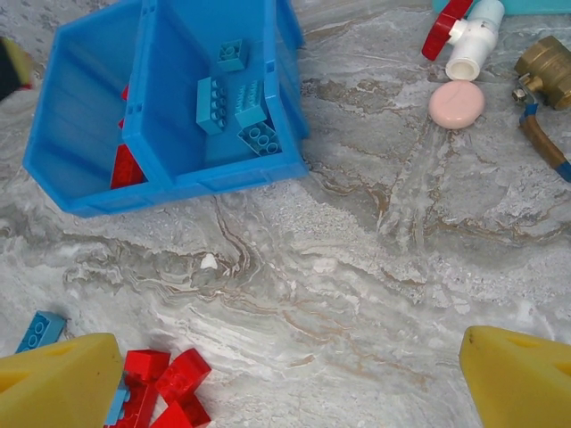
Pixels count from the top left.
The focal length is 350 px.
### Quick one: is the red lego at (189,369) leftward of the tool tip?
yep

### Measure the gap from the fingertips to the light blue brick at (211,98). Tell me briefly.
I estimate 38.7 centimeters.

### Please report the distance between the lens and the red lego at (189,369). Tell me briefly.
I'd estimate 34.3 centimeters.

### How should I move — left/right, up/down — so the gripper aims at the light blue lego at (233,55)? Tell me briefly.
Shift it 6.9 centimeters to the left and 6.6 centimeters up.

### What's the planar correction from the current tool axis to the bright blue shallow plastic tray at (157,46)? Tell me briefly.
Go 14.2 centimeters to the left and 7.7 centimeters up.

